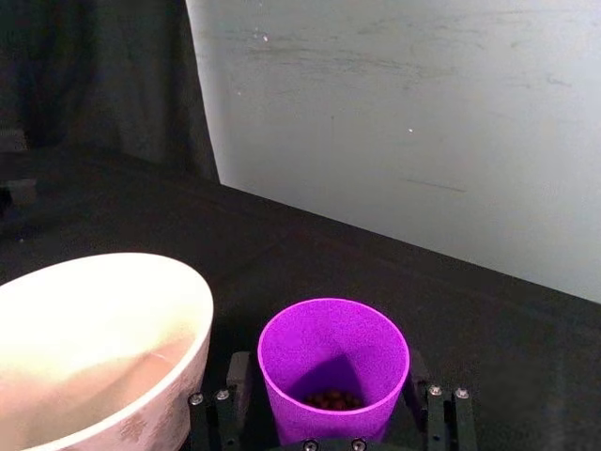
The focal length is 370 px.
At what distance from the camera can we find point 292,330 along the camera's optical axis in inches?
6.30

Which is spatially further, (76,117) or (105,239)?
(76,117)

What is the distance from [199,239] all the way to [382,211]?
0.434 metres

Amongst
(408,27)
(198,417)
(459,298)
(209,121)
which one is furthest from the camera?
(209,121)

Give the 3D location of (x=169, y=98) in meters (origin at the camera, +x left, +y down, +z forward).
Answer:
(0.287, -0.282, 0.811)

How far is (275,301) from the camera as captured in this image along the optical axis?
31.8 centimetres

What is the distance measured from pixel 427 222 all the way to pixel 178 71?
0.601m

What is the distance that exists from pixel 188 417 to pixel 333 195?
646 mm

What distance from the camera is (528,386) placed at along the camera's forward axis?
24.0 cm

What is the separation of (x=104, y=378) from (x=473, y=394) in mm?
236

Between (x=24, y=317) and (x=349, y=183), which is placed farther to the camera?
(x=349, y=183)

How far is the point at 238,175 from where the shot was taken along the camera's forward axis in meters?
0.954

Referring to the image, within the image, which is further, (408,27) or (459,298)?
(408,27)

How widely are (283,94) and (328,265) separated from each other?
0.522 metres

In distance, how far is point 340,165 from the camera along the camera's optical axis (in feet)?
2.477

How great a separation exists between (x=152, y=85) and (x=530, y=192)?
2.489ft

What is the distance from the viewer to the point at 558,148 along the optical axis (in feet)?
1.724

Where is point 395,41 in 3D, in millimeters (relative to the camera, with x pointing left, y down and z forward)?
(-156, -300, 599)

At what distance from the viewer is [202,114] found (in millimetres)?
820

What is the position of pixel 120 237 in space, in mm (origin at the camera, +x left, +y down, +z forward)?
(203, 13, 417)

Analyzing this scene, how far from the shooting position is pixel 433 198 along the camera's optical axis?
666 mm

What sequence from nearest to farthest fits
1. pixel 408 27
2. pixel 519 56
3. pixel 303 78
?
pixel 519 56 < pixel 408 27 < pixel 303 78

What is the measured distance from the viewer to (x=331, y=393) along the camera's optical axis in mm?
171
